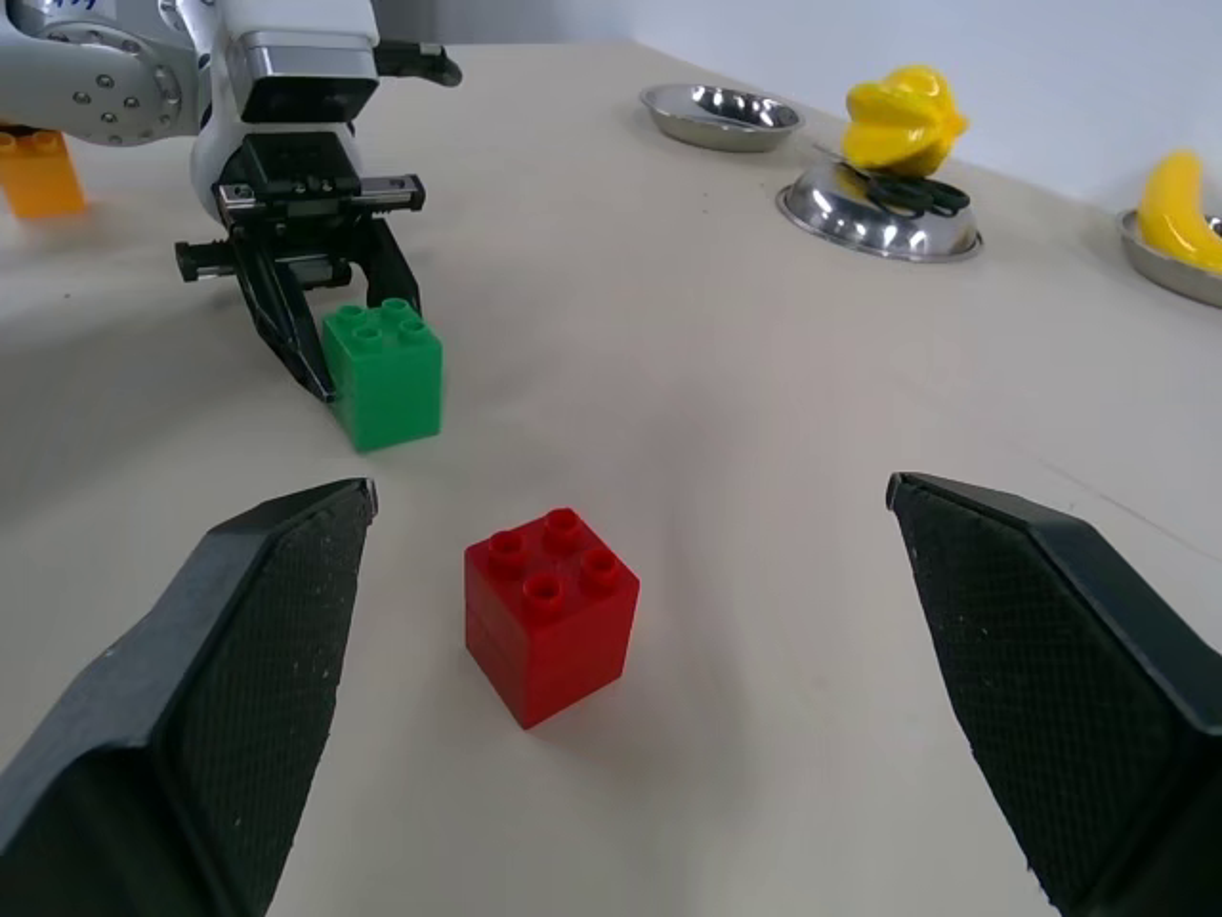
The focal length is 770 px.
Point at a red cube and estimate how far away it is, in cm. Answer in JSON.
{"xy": [548, 591], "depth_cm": 18.3}
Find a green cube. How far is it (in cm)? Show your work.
Position in the image: (384, 354)
Edge pixels: (377, 311), (397, 443)
Size in pixels = √((397 − 377)² + (443 − 311)²) = 134 px
Physical size ≈ 4.7 cm
Depth = focal length × physical size / size in pixels = 770 × 4.7 / 134 = 27.0 cm
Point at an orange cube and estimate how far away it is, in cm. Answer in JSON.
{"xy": [41, 182], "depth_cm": 37.4}
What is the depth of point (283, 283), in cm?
28.6
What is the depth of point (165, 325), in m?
0.319
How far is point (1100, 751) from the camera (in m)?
0.063
